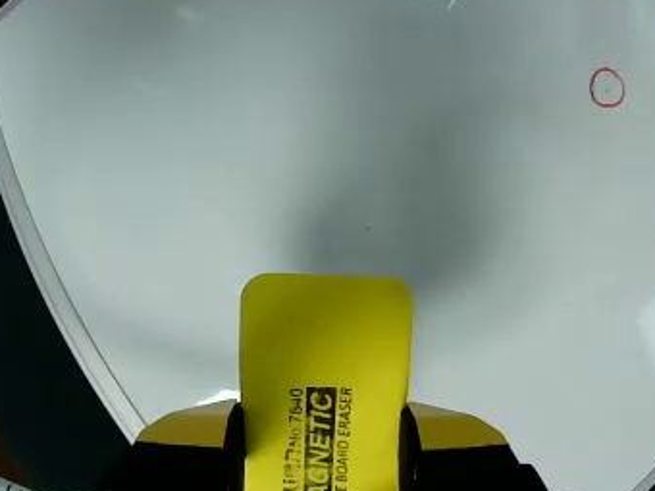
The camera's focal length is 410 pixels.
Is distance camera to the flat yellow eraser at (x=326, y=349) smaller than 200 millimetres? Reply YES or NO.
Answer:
YES
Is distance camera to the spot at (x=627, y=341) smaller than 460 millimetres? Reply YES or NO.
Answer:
YES
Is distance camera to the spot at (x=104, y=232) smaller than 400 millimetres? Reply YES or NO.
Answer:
YES
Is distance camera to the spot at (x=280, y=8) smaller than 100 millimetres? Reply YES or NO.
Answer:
NO
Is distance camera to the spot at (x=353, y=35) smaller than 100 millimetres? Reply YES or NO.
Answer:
NO
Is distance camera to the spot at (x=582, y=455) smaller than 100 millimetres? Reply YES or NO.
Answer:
NO
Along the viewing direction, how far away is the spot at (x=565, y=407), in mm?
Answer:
193 millimetres or so.
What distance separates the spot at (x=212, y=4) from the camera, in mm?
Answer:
Roughly 203 millimetres from the viewpoint.
